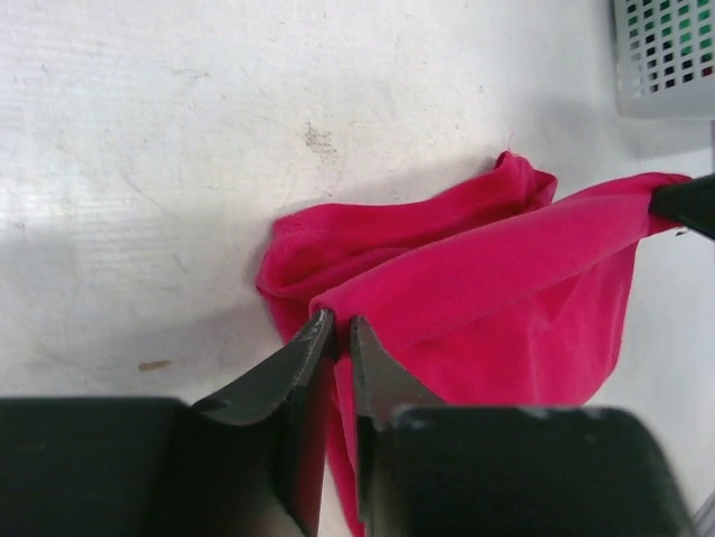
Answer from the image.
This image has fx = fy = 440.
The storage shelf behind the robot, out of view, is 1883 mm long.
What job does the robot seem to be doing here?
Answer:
It seems to be handling a piece of pinkish-red cloth, perhaps to spread it out or fold it.
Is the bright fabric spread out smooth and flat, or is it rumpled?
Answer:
Rumpled, with loose folds
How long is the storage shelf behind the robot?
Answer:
The storage shelf is 1883 mm long.
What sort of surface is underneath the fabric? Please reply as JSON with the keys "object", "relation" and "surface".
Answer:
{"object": "fabric", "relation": "on", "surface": "white tabletop"}
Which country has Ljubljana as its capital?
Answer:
Slovenia
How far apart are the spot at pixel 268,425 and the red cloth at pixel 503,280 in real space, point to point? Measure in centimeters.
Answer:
roughly 15.3 cm
